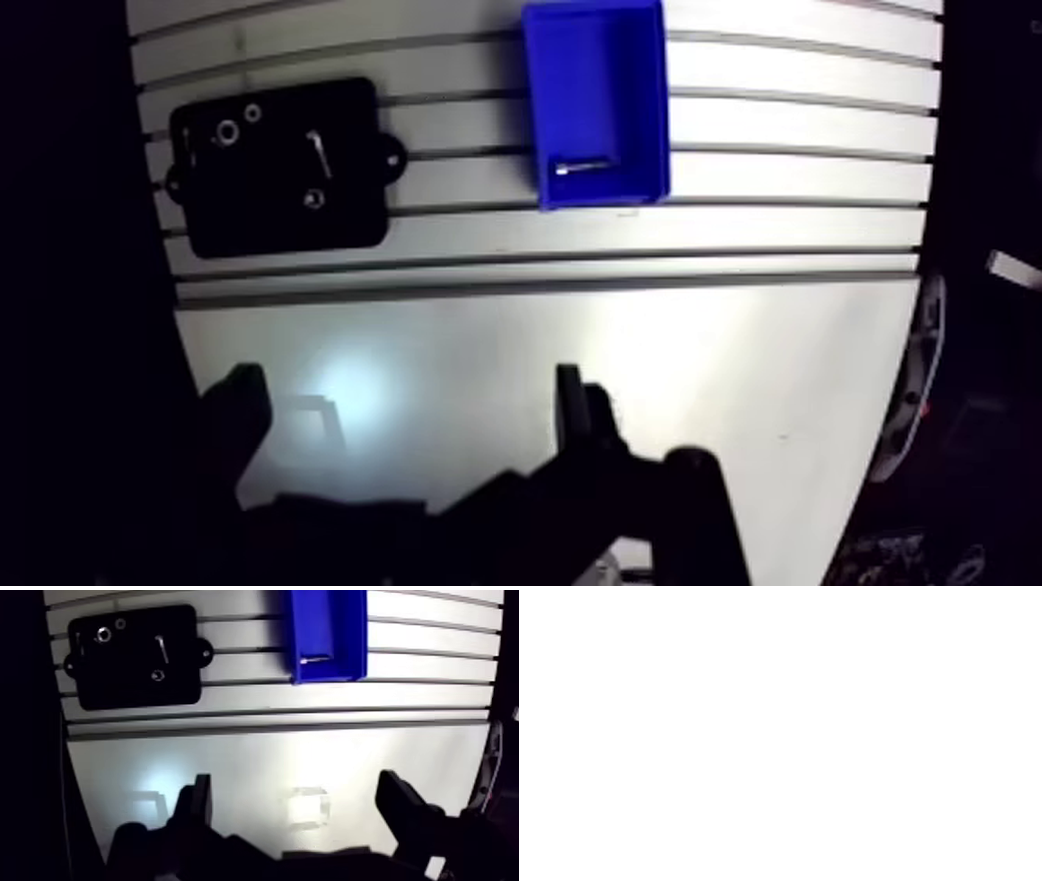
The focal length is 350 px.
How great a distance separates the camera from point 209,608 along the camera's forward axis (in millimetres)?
475

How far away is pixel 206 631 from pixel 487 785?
0.636m

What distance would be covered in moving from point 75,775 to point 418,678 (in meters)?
0.636

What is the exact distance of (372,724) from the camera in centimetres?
56.6

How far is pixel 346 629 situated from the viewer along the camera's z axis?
48.8cm

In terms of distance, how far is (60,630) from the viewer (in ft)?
1.516

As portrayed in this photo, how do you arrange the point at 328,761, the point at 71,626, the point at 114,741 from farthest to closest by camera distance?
the point at 328,761 > the point at 114,741 > the point at 71,626

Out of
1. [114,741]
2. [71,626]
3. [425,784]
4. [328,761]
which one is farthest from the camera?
[425,784]

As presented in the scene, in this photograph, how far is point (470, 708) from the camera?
57.5 cm

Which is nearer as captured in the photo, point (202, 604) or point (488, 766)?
point (202, 604)

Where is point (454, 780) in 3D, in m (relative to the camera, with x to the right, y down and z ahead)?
(0.402, 0.090, 0.621)

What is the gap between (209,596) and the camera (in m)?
0.467

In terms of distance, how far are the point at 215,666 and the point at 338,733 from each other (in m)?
0.225

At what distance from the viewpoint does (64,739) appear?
0.531 meters

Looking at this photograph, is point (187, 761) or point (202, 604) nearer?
point (202, 604)

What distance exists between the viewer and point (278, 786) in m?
0.593

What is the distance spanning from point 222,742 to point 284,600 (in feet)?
0.797

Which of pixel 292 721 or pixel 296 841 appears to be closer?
pixel 292 721

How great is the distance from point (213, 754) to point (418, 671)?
37.4cm

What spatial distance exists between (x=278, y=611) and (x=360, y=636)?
4.93 inches

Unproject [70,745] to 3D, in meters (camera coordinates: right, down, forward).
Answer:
(-0.326, 0.016, 0.532)

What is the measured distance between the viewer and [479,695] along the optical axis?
1.840 ft

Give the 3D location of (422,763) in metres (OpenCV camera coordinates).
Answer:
(0.308, 0.052, 0.597)
